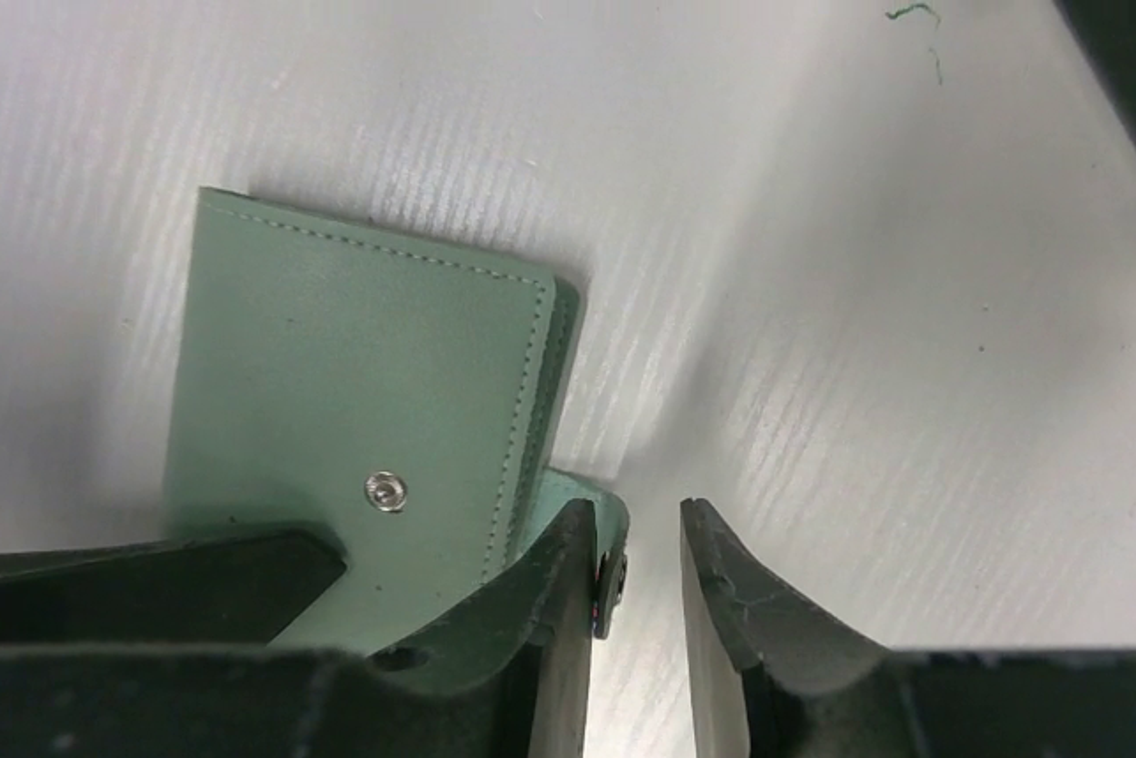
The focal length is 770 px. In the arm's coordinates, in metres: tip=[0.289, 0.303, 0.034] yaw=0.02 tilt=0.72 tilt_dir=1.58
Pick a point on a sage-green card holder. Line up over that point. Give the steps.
Sage-green card holder: pixel (375, 343)
Where the gripper would land: (637, 480)
Gap right in the image ≈ -0.052 m
Gap up in the image ≈ 0.033 m
Image right, in the arm's axes = (cos(yaw), sin(yaw)) = (cos(0.02), sin(0.02)) = (1.000, 0.020)
Image up, in the arm's axes = (-sin(yaw), cos(yaw)) = (-0.020, 1.000)
Move = gap right × image right + gap up × image up = -0.052 × (1.000, 0.020) + 0.033 × (-0.020, 1.000) = (-0.053, 0.032) m
Goal = tip + move = (0.289, 0.303) + (-0.053, 0.032) = (0.236, 0.335) m
Length of the move = √((-0.053)² + 0.032²) = 0.062 m
Lined up already (within 0.02 m)? 0.062 ≥ 0.02, so no
